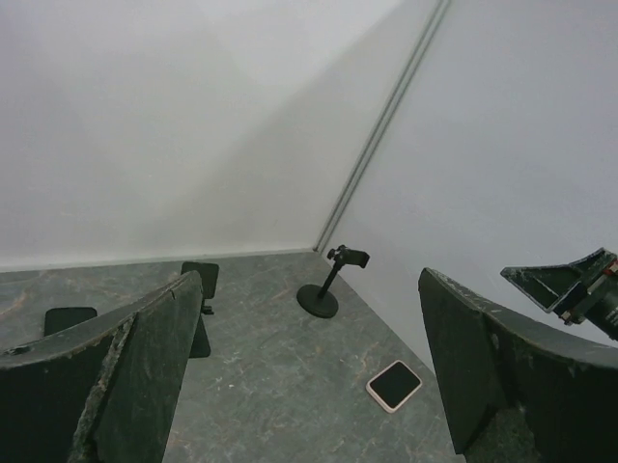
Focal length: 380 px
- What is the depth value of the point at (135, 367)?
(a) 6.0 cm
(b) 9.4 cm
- (b)
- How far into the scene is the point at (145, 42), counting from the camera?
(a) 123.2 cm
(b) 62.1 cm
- (b)
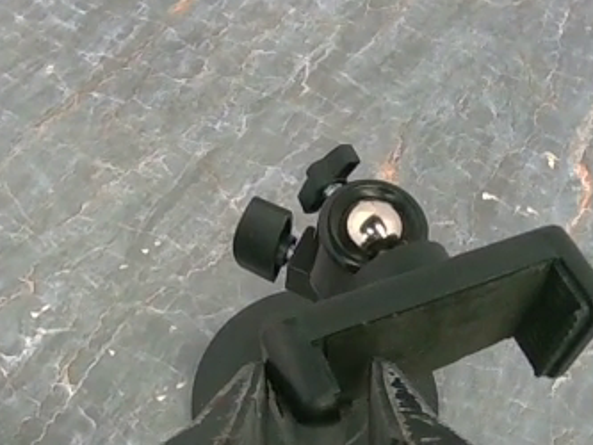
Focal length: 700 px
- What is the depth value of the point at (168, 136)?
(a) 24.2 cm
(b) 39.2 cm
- (b)
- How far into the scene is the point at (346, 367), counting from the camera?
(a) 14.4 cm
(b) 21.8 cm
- (a)
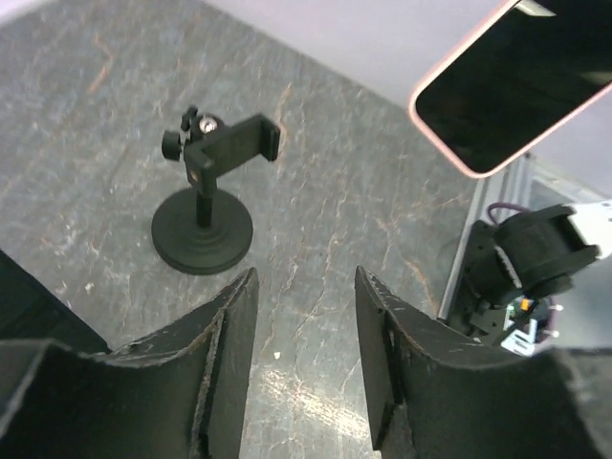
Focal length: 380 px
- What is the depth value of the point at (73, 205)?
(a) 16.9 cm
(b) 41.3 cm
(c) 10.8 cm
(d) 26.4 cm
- (b)
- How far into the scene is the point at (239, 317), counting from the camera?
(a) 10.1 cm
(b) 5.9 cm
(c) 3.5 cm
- (a)
